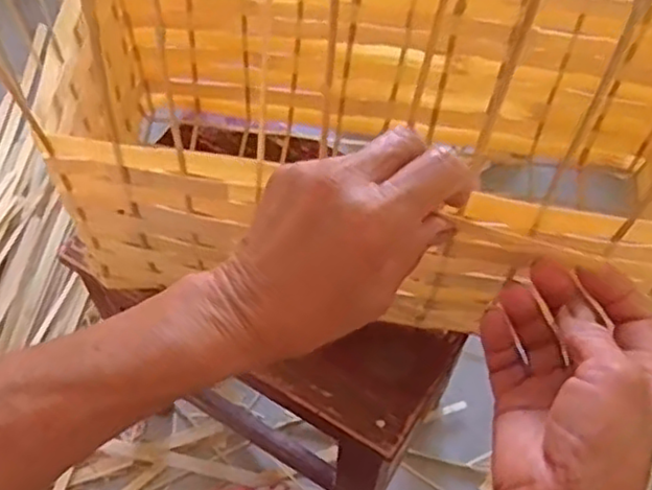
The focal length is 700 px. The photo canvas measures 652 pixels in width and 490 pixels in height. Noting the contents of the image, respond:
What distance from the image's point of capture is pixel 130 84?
0.606 meters

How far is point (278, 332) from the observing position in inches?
12.75

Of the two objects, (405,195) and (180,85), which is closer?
(405,195)

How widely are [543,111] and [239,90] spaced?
0.250 metres

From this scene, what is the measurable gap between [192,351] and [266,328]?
0.117 ft

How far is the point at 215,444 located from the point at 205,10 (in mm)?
527

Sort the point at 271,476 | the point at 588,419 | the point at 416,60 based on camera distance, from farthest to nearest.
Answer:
1. the point at 271,476
2. the point at 416,60
3. the point at 588,419

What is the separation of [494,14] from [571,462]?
1.127ft

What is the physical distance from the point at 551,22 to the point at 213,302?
13.26 inches

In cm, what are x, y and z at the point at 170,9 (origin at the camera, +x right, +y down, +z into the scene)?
(-11.9, -17.5, 55.0)

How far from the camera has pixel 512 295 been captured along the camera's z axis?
1.241 ft

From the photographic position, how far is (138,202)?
0.435 meters

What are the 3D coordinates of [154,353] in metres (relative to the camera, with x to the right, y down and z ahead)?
(-0.079, 0.050, 0.312)

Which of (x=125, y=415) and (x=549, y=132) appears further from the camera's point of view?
(x=549, y=132)

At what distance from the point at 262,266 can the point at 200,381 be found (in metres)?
0.060

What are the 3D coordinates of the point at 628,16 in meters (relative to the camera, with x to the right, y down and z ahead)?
(0.199, -0.149, 0.507)

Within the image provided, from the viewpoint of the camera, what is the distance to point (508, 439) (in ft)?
1.102

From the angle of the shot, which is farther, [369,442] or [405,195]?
[369,442]

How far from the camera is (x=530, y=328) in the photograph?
1.279 ft

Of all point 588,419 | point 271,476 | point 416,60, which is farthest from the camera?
point 271,476

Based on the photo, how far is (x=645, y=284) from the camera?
422 millimetres

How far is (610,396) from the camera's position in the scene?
306 millimetres

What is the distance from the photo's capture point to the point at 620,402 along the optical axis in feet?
0.997
